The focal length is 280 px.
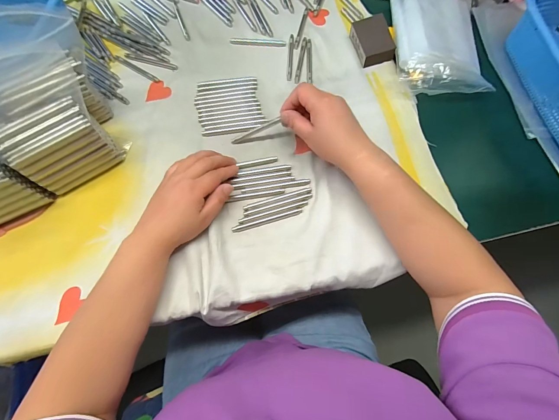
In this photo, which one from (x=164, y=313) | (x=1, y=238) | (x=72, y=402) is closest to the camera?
(x=72, y=402)

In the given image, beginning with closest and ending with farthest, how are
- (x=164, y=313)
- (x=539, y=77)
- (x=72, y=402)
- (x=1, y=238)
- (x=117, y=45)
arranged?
(x=72, y=402), (x=164, y=313), (x=1, y=238), (x=539, y=77), (x=117, y=45)

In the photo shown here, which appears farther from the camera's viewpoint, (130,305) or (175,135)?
(175,135)

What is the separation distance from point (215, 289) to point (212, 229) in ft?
0.245

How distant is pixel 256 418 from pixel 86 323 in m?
0.188

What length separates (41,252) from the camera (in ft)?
1.200

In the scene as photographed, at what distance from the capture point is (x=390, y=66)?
1.503 ft

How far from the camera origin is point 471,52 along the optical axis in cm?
45.2

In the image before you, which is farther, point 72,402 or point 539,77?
point 539,77

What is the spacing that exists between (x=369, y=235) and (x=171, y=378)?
0.401 meters

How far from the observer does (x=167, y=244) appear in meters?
0.322

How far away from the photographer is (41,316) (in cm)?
34.1

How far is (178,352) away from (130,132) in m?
0.371

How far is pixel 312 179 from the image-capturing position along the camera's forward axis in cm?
39.2

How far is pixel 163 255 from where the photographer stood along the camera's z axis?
0.323m

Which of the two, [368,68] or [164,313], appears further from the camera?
[368,68]

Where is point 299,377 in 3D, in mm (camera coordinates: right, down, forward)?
(21, 171, 291)

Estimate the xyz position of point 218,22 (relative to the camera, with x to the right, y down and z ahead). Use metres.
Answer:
(-0.108, -0.329, 0.500)

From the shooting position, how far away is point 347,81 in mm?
453

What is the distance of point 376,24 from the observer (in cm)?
45.3

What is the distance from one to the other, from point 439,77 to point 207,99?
34.3cm

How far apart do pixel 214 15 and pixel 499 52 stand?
482 millimetres

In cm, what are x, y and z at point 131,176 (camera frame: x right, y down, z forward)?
(-20.6, -4.6, 39.6)
